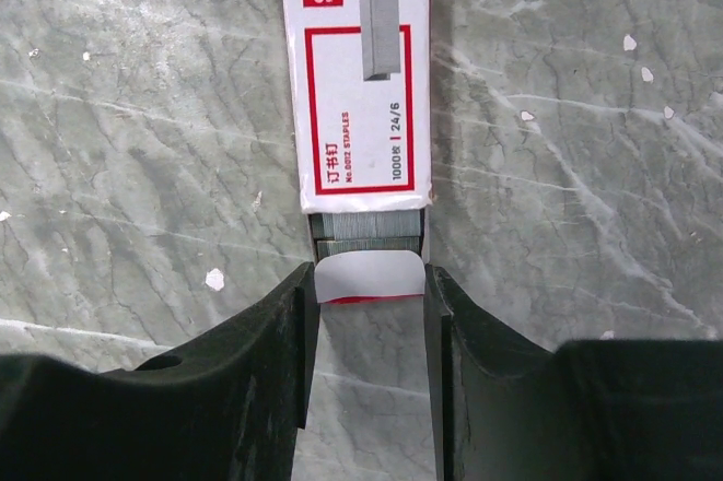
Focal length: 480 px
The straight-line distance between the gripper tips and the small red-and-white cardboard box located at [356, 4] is 0.078 metres.
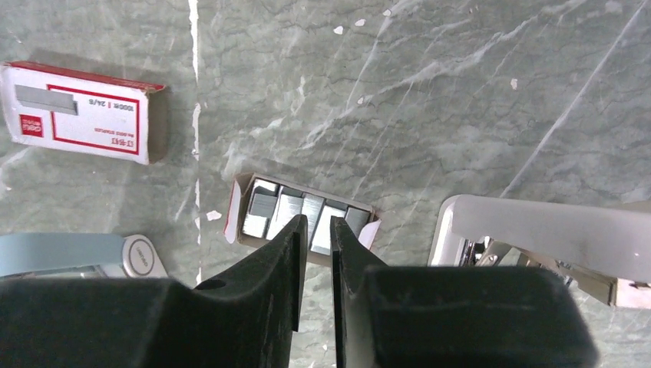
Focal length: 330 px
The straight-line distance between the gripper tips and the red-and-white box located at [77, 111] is 0.126 metres.
